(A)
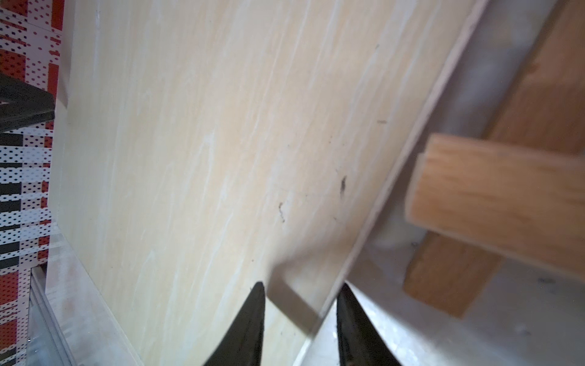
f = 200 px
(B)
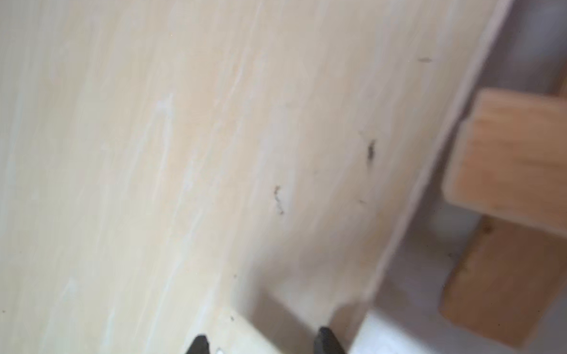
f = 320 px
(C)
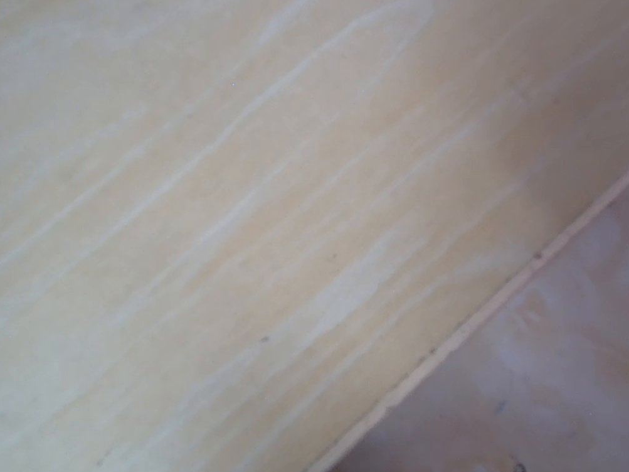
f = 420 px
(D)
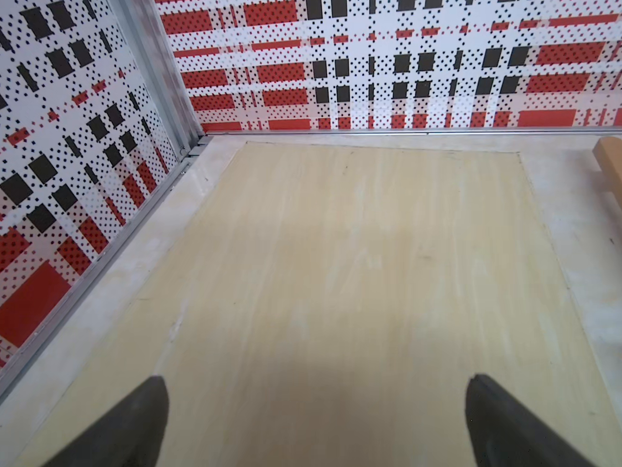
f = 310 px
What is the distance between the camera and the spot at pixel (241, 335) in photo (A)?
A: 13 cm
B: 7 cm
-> B
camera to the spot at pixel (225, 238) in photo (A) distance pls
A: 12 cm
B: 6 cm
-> A
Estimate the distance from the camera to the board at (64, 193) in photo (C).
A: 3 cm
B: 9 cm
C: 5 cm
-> B
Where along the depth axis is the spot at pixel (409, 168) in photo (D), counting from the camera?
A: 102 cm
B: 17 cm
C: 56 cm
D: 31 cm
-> D
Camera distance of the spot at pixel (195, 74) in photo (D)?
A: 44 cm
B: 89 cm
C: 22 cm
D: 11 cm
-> A
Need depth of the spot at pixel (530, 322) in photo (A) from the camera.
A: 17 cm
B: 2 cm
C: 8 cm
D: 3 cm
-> C
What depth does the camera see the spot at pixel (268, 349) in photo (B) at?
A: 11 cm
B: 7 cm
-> A
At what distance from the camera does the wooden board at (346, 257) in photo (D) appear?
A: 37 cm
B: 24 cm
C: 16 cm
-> B
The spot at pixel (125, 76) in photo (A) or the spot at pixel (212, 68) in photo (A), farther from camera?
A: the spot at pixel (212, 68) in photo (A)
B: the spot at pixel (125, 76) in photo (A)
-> B
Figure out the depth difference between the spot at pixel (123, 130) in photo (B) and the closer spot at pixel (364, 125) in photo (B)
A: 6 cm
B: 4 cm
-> B
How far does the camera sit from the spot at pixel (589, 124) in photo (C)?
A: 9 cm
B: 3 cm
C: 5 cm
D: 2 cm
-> A
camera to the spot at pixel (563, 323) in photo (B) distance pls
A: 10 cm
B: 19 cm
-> A
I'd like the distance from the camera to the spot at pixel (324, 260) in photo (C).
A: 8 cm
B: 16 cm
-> A
